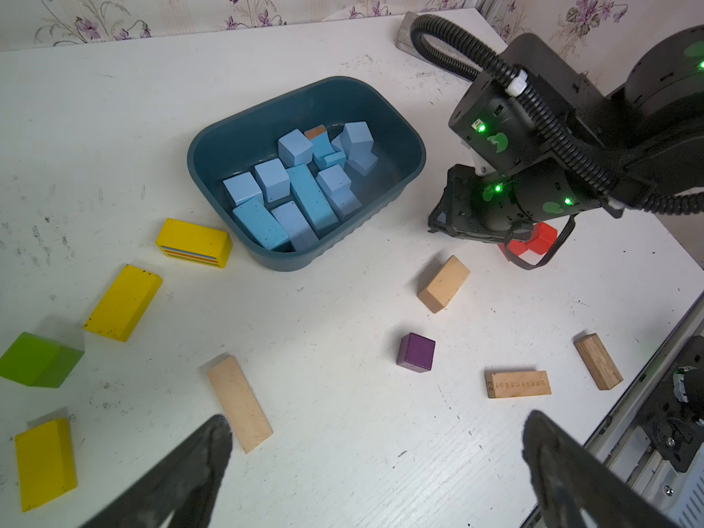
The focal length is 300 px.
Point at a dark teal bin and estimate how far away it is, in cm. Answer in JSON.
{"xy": [236, 144], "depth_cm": 33.3}
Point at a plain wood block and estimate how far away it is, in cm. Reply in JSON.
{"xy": [244, 415], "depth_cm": 25.7}
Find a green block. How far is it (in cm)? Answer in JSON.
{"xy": [36, 361], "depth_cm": 22.3}
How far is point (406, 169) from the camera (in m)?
0.41
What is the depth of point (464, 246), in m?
0.41
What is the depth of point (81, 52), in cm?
36.9
